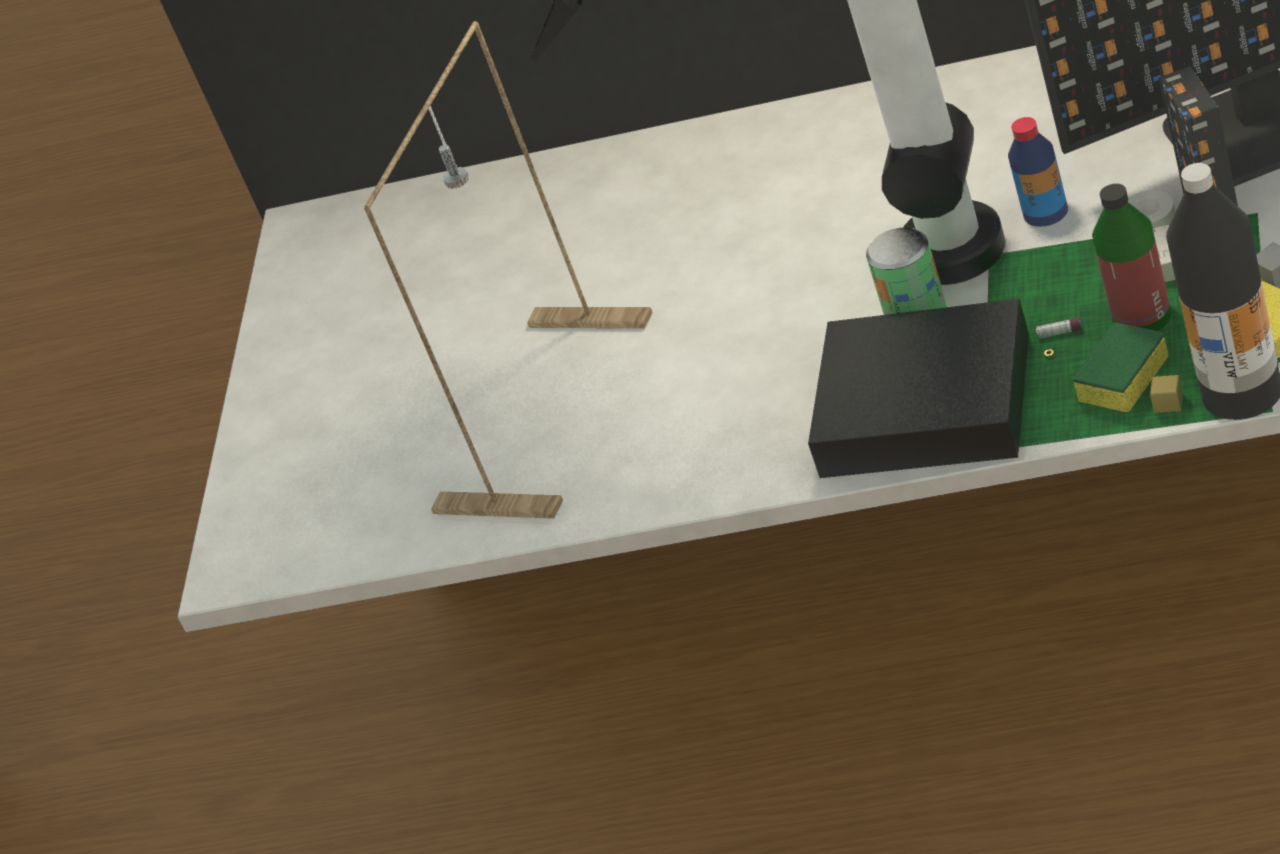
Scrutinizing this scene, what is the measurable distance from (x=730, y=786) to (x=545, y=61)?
1.015 metres

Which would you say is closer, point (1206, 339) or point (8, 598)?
point (1206, 339)

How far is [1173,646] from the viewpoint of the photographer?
4.075m

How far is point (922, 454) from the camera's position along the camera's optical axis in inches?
132.04

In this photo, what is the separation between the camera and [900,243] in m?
3.498

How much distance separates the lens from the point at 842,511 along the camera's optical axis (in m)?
3.392

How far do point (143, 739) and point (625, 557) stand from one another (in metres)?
0.774

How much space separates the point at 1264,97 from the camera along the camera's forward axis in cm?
362.2

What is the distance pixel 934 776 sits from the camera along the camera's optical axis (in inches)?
158.48

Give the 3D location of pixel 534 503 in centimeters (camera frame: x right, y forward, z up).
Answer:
(-12.2, 349.5, -8.9)

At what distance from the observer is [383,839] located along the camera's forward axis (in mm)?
4230

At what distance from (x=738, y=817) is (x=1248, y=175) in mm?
1130

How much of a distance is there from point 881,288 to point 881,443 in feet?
0.781

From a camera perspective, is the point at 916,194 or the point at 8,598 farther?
the point at 8,598

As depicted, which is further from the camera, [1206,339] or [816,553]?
[816,553]

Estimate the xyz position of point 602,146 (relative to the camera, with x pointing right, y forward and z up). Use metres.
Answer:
(-0.050, 4.012, 0.373)

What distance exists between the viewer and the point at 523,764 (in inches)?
167.74
